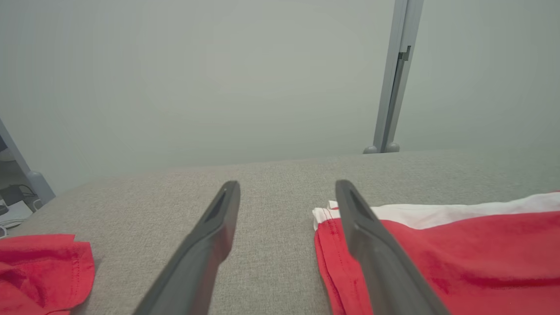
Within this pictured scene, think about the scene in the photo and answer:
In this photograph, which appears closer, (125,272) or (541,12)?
(125,272)

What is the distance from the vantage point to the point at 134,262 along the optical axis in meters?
0.224

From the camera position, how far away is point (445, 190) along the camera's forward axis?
28.4 cm

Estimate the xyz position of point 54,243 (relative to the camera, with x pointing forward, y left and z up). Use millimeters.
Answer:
(208, 195, -74)

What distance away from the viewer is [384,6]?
0.539 meters

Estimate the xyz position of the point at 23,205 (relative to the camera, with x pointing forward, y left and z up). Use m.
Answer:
(0.917, 0.976, -0.180)

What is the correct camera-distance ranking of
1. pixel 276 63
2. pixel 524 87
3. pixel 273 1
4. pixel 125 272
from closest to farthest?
pixel 125 272, pixel 273 1, pixel 276 63, pixel 524 87

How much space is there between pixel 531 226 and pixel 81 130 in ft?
2.829

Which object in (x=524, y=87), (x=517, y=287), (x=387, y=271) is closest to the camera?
(x=387, y=271)

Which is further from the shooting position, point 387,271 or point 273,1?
point 273,1

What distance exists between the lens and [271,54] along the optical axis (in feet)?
1.892

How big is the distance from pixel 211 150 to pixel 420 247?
0.596 meters

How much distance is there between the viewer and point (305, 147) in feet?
2.281

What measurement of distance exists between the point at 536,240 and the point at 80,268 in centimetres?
38.7

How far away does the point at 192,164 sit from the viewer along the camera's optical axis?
698mm

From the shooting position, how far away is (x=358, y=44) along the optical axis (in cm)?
57.6

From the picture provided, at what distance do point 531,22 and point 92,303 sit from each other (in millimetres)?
984

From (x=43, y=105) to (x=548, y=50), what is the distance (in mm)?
1309

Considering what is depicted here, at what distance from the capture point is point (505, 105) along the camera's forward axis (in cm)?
66.2

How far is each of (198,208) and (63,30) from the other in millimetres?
552

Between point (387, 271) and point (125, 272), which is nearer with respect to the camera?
point (387, 271)

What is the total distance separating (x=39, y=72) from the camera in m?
0.567

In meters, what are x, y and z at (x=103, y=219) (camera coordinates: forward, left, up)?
(0.290, 0.209, -0.074)
